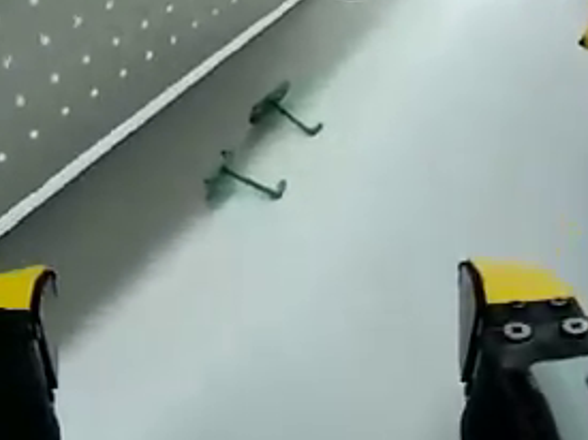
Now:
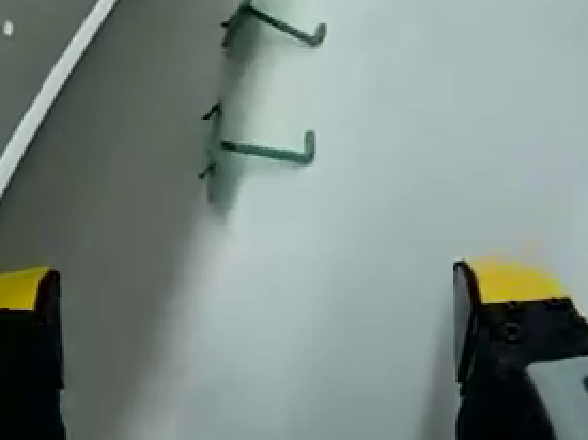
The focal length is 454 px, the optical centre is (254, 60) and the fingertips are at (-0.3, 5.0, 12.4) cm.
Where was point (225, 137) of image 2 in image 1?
[230, 168]
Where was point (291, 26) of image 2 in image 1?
[299, 121]
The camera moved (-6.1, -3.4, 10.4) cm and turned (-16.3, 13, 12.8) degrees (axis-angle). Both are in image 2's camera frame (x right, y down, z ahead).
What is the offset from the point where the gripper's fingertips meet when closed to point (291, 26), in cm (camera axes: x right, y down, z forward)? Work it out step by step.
Same point in image 1: (299, 121)
Lens distortion: small
With the camera's turn undone = (299, 121) rotated by (16.3, -13, -12.8) degrees = (194, -8)
Shift in x = 194 − 291 = -97 px
Pixels from centre = 194 − 254 = -60 px
Depth = (focal length × move right − pixels from centre × move ahead) / shift = (454 × (-6.1) − (-60) × 10.4) / (-97) = (-2769.4 − (-624)) / (-97) = -2145.4 / (-97) = 22.1 cm
Right of the camera = (x − centre x) × depth / focal length = (291 − 254) × 22.1 / 454 = 1.8 cm
Down from the camera = (y − centre y) × depth / focal length = (26 − 60) × 22.1 / 454 = -1.7 cm
From the fingertips = (right, down, depth) − fingertips = (1.8, -1.7, 22.1) − (-0.3, 5.0, 12.4) = (2.1, -6.7, 9.7) cm
Would the fingertips close on that exact spot? no
